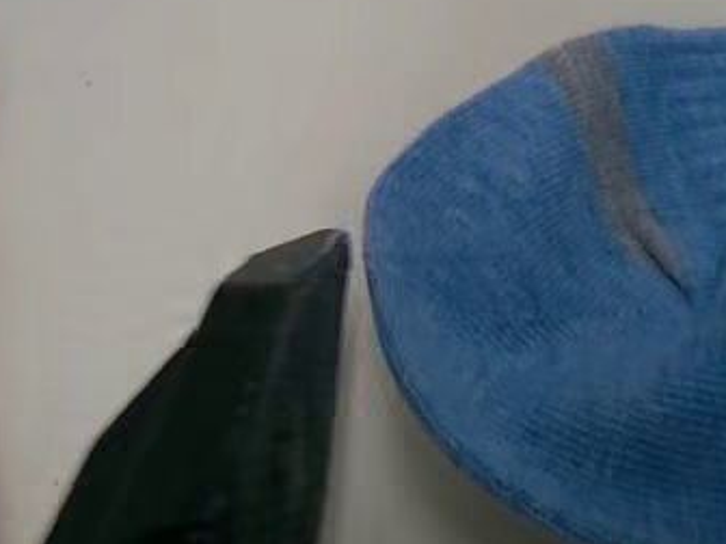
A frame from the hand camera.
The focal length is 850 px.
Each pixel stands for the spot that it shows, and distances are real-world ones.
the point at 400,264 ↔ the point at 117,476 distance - 0.04 m
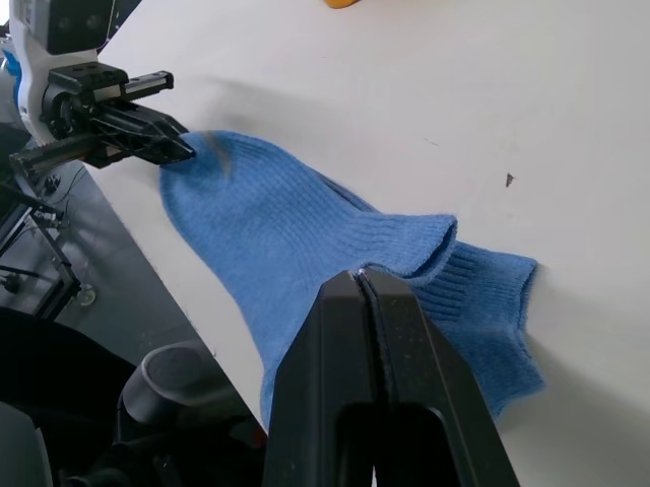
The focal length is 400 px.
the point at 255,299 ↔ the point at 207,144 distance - 0.10 m
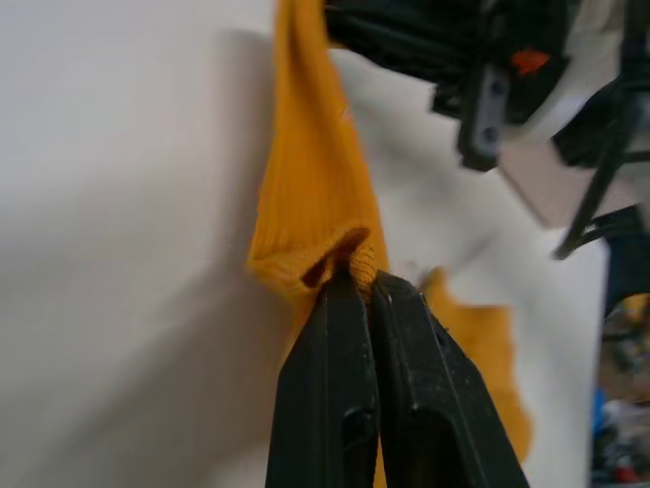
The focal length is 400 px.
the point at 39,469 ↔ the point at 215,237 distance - 0.07 m
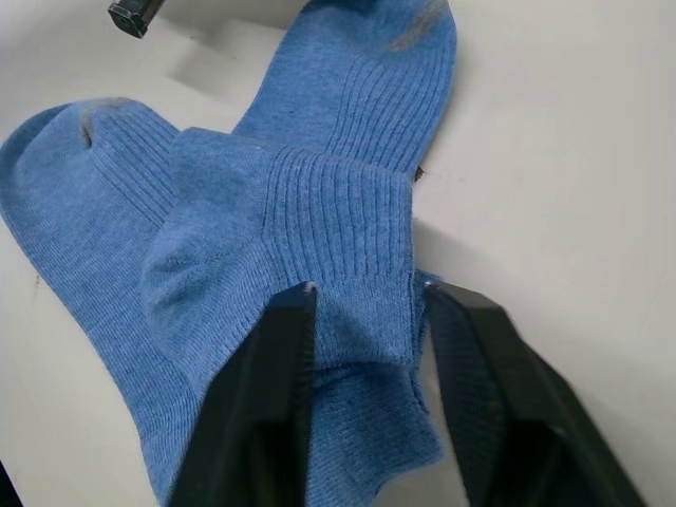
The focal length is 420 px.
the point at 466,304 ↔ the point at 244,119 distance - 0.13 m
